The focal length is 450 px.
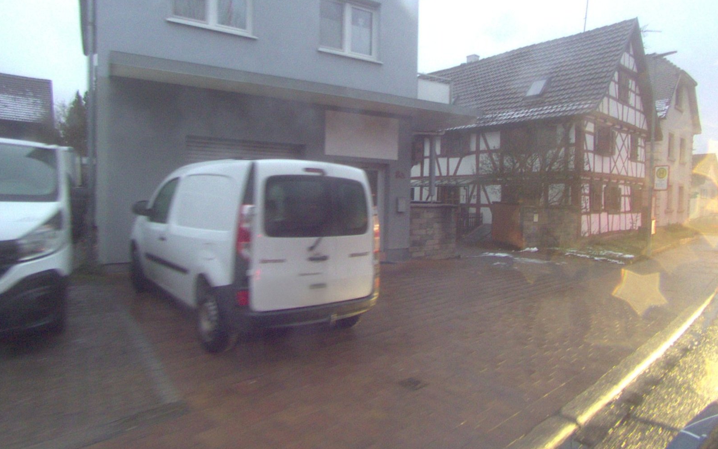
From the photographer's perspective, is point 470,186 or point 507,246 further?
point 470,186

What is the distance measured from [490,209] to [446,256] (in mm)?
8640

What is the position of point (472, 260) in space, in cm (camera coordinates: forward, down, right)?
(1142, 86, 283)

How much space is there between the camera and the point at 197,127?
7.85 m

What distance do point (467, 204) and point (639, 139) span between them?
866 cm

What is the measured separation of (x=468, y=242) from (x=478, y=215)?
2.15m

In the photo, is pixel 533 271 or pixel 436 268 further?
pixel 533 271

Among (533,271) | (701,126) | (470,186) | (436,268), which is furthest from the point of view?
(701,126)

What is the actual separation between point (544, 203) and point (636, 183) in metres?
6.29

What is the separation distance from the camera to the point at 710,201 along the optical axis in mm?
67444

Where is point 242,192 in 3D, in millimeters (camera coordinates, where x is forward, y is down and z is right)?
(3813, -270, -1012)

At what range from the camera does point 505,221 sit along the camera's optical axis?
635 inches

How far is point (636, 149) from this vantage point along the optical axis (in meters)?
20.4

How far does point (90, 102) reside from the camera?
7082mm

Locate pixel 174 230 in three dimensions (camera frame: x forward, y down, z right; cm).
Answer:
(483, 7, -205)

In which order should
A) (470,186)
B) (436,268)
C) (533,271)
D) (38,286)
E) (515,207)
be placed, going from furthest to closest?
(470,186) → (515,207) → (533,271) → (436,268) → (38,286)

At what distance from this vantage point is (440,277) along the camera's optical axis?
27.8 ft

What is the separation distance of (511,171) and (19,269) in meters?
15.0

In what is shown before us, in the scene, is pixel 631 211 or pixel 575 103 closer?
pixel 575 103

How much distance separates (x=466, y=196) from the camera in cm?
2038

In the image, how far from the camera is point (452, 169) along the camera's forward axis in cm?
2075

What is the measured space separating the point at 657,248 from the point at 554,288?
400 inches

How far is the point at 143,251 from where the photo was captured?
584 centimetres
